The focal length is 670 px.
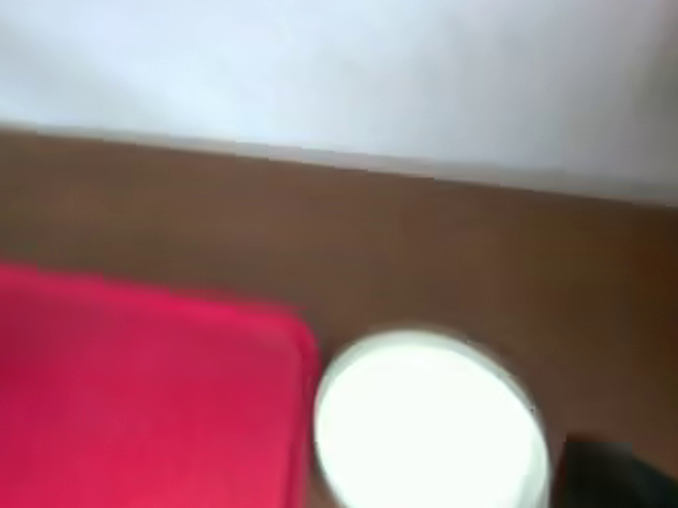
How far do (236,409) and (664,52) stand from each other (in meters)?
0.57

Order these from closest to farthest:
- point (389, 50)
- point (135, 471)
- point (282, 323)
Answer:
point (135, 471) < point (282, 323) < point (389, 50)

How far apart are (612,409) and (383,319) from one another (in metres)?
0.21

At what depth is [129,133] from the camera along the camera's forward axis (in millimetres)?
836

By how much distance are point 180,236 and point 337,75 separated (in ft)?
0.85

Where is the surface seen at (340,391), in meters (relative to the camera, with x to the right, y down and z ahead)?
(-0.002, 0.120, 0.602)

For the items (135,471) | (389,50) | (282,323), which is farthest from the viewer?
(389,50)

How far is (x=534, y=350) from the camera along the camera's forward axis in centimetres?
68.7

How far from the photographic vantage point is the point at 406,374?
62.8 centimetres

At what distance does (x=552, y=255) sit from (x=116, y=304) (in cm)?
46.9

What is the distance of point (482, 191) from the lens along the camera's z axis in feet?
2.72

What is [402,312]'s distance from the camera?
27.17 inches

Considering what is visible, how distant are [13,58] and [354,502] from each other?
628 mm

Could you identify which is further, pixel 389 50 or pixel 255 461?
pixel 389 50

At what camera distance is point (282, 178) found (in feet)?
2.59

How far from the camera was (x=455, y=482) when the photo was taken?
1.879ft

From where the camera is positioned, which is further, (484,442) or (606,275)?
(606,275)

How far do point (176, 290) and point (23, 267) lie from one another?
6.11 inches

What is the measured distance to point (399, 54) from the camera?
0.75 meters

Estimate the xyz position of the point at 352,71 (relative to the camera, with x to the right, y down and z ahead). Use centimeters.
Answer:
(1.3, -20.8, 76.5)

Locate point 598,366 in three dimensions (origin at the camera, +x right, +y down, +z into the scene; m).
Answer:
(0.239, 0.105, 0.683)

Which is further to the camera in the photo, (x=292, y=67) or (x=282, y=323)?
(x=292, y=67)

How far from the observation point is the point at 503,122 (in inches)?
32.19
